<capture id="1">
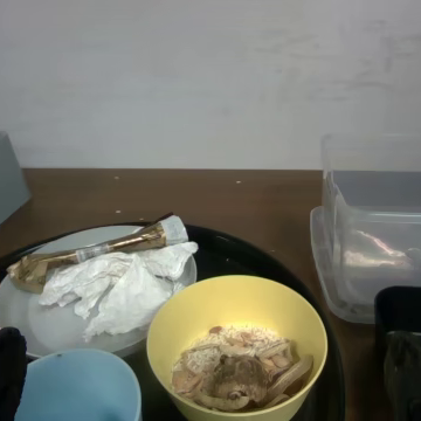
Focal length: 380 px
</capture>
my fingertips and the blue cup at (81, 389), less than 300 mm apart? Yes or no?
Yes.
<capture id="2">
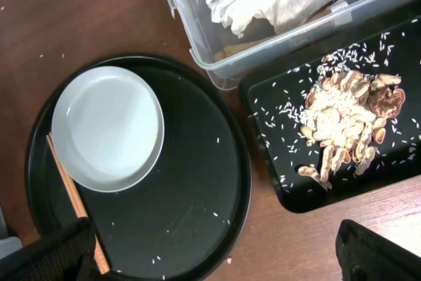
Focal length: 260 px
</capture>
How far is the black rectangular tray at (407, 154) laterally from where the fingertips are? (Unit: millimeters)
right 243
